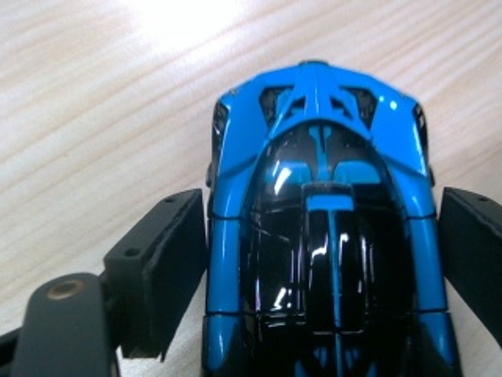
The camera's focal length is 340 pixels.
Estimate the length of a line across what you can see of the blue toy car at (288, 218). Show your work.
Real span ≈ 5.6 cm
Edge pixels: (209, 218), (433, 218)
Span in the image = 433 - 209 = 224 px
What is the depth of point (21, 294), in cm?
10.8
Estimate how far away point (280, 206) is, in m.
0.082
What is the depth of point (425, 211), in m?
0.086
